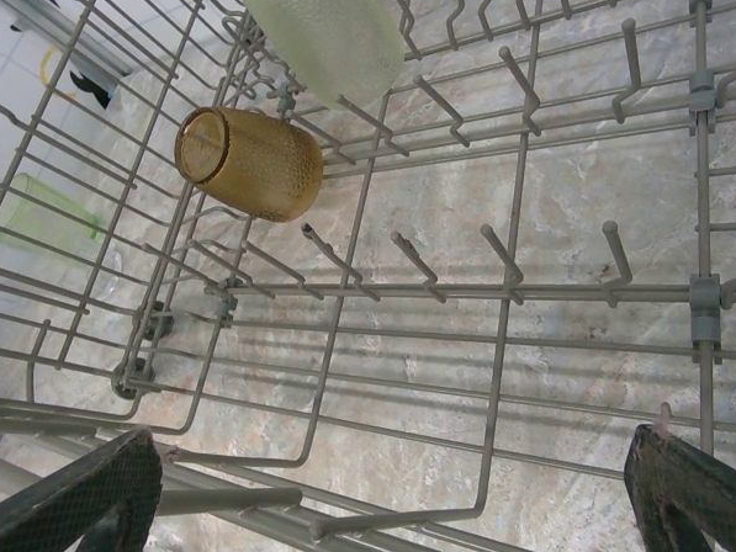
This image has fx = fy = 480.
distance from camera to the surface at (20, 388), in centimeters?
56.1
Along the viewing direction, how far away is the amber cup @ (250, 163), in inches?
11.9
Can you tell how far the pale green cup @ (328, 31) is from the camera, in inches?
11.6
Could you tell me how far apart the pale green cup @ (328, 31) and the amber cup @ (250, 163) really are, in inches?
3.7
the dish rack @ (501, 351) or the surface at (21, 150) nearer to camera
dish rack @ (501, 351)
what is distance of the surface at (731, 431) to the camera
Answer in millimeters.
205
